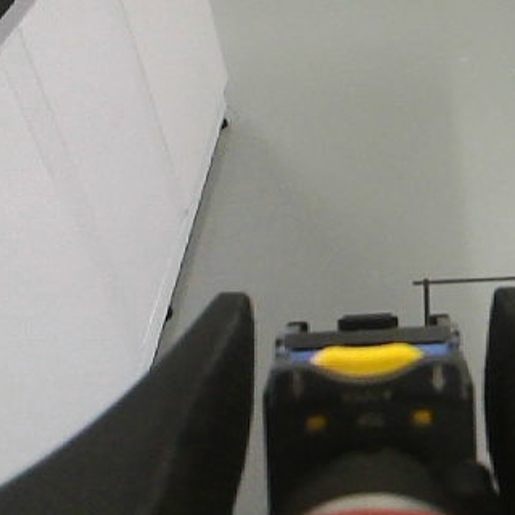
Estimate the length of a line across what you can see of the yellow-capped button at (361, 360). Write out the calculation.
Real span ≈ 1.5 cm
Opposite edges: (314, 363), (420, 358)
Span in pixels = √((420 − 314)² + (363 − 358)²) = 106 px
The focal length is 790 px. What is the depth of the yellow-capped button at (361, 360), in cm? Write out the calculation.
Distance from the camera = focal length × real span / span in pixels = 790 × 1.5 / 106 = 11.2 cm
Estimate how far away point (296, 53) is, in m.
2.26
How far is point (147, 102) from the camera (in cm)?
142.5
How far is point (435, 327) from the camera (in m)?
0.13
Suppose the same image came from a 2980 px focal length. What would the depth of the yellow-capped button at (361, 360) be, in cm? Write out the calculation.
Distance from the camera = focal length × real span / span in pixels = 2980 × 1.5 / 106 = 42.2 cm
